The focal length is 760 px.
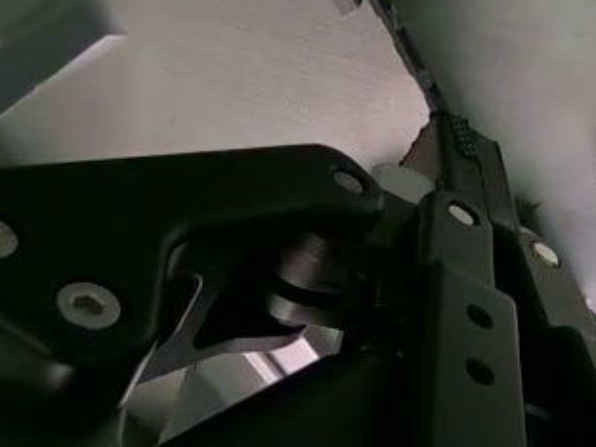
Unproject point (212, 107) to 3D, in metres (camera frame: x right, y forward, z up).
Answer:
(-0.021, 0.200, 0.030)

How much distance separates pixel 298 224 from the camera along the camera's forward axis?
109mm

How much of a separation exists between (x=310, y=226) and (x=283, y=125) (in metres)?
0.094

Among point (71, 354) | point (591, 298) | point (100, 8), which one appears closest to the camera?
point (71, 354)

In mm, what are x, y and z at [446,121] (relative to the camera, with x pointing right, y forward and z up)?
(32, 160, 22)

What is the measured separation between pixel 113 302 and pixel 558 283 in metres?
0.073

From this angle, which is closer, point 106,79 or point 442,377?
point 442,377

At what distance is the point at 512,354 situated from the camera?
3.55 inches

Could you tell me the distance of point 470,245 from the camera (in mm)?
115

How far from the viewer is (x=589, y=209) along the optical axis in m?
0.200

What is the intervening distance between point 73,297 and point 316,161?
5.0cm

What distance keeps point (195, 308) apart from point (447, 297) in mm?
35

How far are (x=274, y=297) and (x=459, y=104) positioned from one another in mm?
98

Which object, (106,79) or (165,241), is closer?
(165,241)

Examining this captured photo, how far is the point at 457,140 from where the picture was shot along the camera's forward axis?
0.509 ft

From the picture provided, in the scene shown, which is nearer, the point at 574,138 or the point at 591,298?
the point at 574,138

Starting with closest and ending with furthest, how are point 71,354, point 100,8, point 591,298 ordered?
point 71,354 < point 100,8 < point 591,298

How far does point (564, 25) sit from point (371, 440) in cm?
13.4

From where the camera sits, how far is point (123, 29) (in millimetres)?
193

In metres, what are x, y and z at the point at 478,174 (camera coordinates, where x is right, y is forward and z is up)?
(0.035, 0.146, 0.010)

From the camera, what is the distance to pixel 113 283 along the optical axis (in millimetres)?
83

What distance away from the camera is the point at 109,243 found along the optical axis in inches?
3.45

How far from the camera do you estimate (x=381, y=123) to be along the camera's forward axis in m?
0.196
